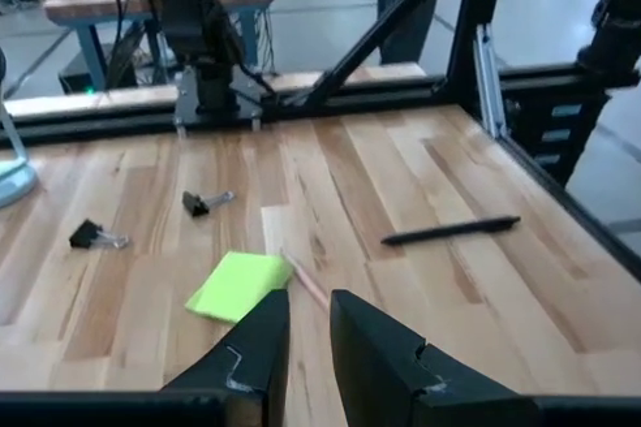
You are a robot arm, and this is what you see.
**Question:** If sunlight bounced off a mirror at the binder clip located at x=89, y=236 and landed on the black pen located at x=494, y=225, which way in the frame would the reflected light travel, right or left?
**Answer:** right

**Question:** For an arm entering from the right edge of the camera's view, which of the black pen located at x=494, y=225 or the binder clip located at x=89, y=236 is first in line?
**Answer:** the black pen

